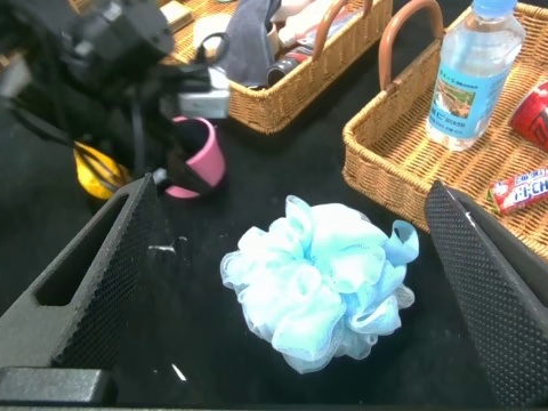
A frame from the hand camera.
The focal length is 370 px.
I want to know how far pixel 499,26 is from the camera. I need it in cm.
31.8

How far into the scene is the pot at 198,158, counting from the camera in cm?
39.5

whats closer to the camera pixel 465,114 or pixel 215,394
pixel 215,394

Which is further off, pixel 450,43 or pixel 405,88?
pixel 405,88

